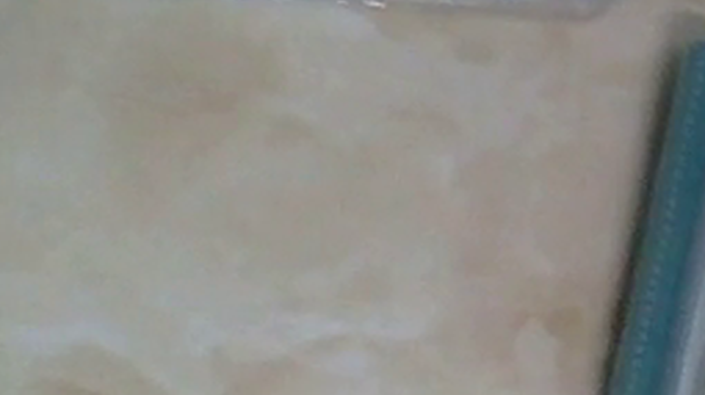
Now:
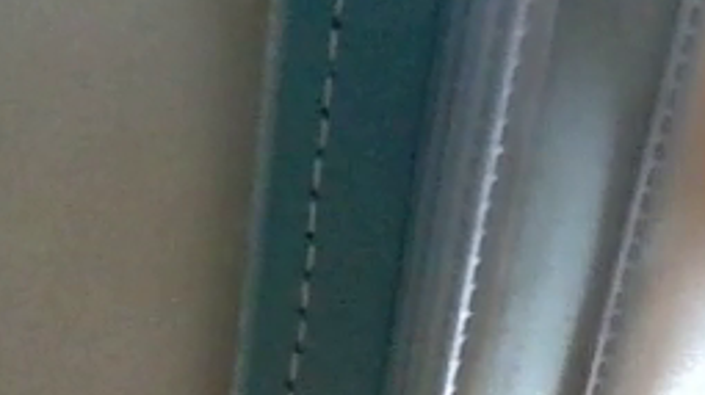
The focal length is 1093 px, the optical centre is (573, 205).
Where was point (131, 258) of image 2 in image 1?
[616, 216]
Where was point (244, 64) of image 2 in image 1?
[654, 158]
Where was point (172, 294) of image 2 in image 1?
[623, 232]
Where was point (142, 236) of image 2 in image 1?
[619, 209]
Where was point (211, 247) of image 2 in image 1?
[635, 218]
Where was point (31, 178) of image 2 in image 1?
[599, 183]
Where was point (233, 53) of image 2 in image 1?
[652, 154]
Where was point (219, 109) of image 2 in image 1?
[645, 171]
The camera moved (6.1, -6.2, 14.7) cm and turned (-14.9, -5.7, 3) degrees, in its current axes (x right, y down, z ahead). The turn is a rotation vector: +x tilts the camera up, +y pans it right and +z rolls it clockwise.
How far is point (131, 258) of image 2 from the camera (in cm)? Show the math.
Match in image 1: (616, 216)
Lens distortion: small
Corrected for the turn = (616, 216) rotated by (14.9, 5.7, -3) degrees = (722, -81)
Parallax in x = 722 − 131 = 591 px
Pixels from centre = 722 − 573 = 149 px
Depth = (focal length × move right − pixels from centre × move ahead) / parallax = (1093 × 6.1 − 149 × 14.7) / 591 = (6667.3 − 2190.3) / 591 = 4477 / 591 = 7.6 cm
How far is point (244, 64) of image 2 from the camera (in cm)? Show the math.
Match in image 1: (654, 158)
Lens distortion: small
Corrected for the turn = (654, 158) rotated by (14.9, 5.7, -3) degrees = (761, -147)
Parallax in x = 761 − 244 = 517 px
Pixels from centre = 761 − 573 = 188 px
Depth = (focal length × move right − pixels from centre × move ahead) / parallax = (1093 × 6.1 − 188 × 14.7) / 517 = (6667.3 − 2763.6) / 517 = 3903.7 / 517 = 7.6 cm
